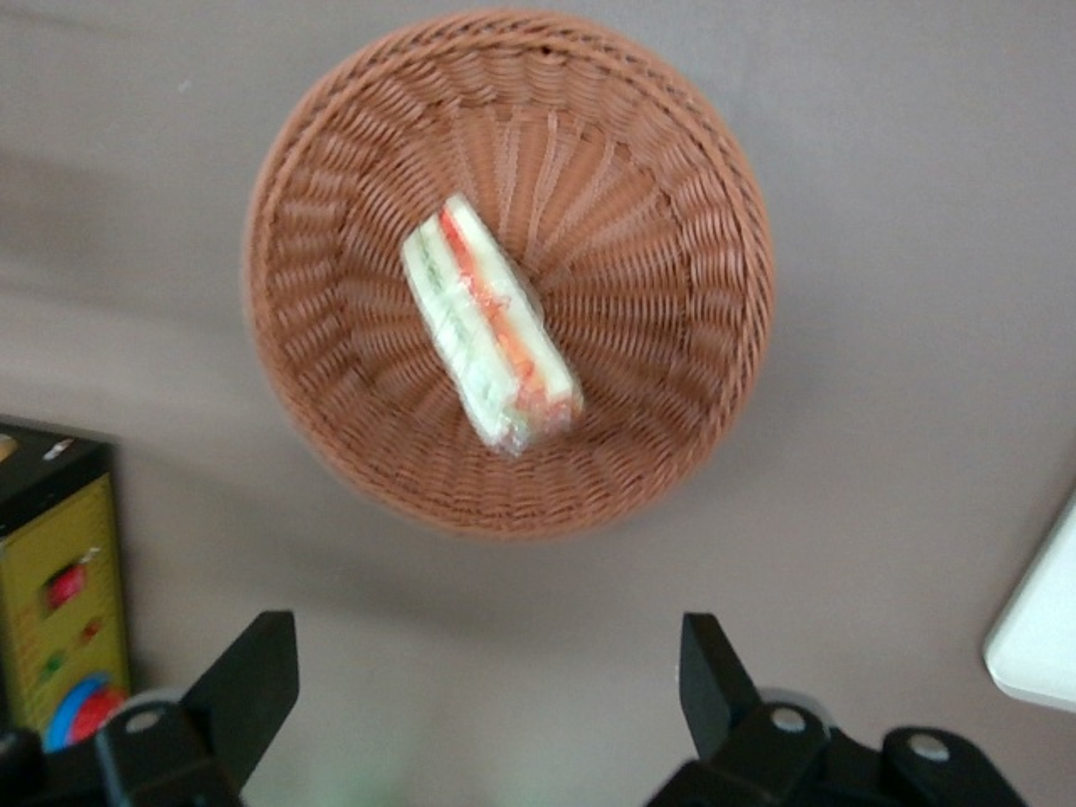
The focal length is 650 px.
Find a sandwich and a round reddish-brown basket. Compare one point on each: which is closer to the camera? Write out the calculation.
Sandwich: at (491, 328), depth ≈ 32.1 cm
Round reddish-brown basket: at (673, 202), depth ≈ 37.7 cm
Depths: 32.1 < 37.7
Closer to the camera: sandwich
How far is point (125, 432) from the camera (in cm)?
47.9
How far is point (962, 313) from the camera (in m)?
0.392
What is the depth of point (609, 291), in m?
0.399
